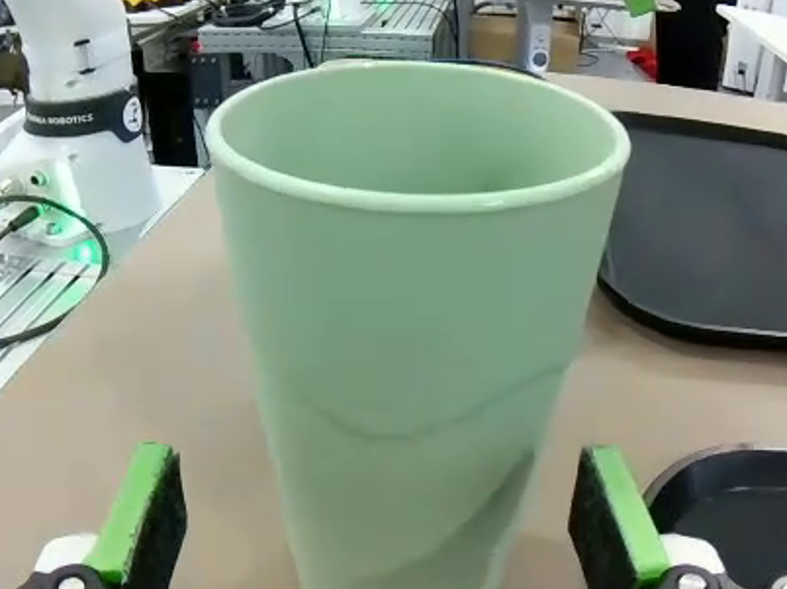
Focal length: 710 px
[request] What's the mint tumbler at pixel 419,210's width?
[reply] About 6.9 cm across.
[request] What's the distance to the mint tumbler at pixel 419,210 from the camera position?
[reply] That's 10.9 cm.
